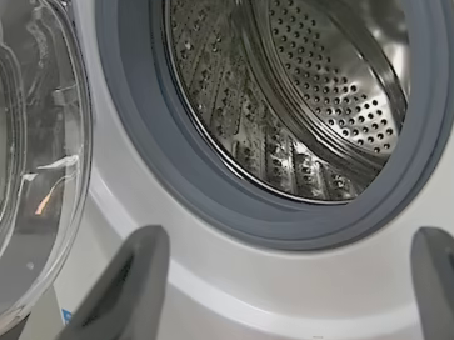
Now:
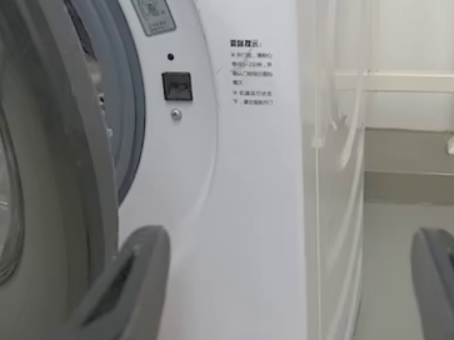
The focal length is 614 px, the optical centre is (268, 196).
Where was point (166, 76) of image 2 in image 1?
out of view
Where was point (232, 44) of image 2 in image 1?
out of view
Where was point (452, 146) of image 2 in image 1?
out of view
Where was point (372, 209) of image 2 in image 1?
out of view
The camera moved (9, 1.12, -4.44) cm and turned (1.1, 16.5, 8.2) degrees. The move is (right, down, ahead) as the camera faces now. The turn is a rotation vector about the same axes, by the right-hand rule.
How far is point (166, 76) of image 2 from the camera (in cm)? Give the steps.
Same point in image 1: out of view, so can't triangulate
Estimated depth ≈ 45.4 cm
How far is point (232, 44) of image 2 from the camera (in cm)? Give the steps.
Same point in image 1: out of view, so can't triangulate
Estimated depth ≈ 41.4 cm
